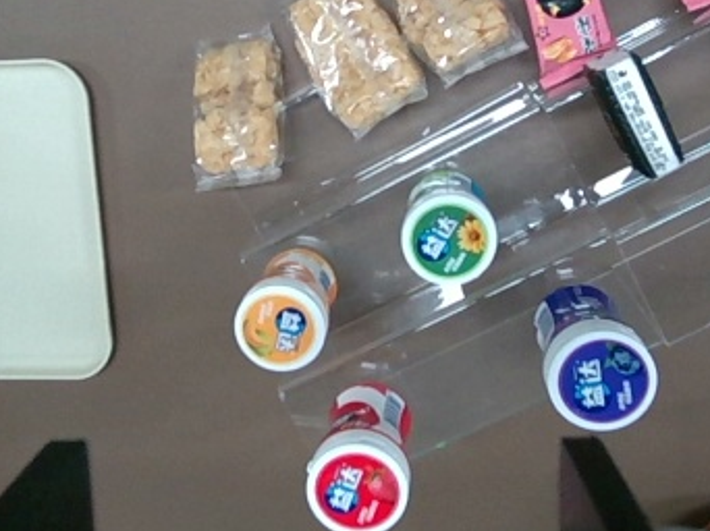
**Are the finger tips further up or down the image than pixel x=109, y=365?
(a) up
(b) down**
b

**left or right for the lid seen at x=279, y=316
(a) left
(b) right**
a

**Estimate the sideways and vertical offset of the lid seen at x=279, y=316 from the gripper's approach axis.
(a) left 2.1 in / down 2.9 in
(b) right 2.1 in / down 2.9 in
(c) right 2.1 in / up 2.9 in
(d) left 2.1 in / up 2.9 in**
a

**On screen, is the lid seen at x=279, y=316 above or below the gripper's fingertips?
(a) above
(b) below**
a

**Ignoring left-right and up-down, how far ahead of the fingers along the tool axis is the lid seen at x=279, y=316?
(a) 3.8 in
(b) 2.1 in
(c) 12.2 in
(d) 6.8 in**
c

